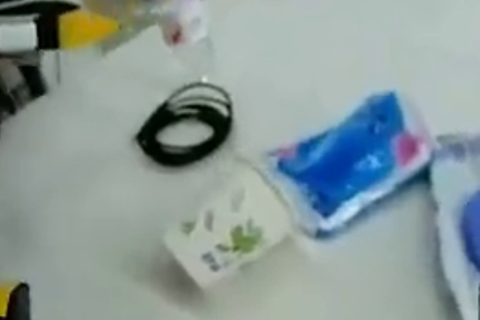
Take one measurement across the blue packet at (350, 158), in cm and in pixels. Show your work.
Real size ~ 7.0 cm
Edge pixels: (333, 127), (376, 203)
Size in pixels = sqrt((376 - 333)**2 + (203 - 127)**2) = 87 px
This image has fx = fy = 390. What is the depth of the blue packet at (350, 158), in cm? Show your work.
Depth = focal length * real size / size in pixels = 390 * 7.0 / 87 = 31.4 cm
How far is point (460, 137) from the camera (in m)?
0.306
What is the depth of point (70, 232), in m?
0.330
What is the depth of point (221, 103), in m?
0.450
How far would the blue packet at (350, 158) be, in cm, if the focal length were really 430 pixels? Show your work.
Depth = focal length * real size / size in pixels = 430 * 7.0 / 87 = 34.6 cm
